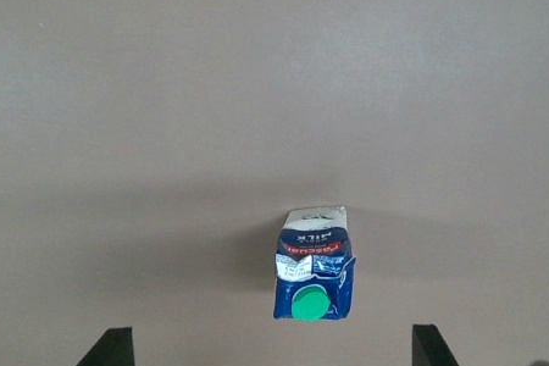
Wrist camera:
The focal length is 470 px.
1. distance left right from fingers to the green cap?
right: 2 centimetres
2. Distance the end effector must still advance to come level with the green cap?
approx. 24 centimetres
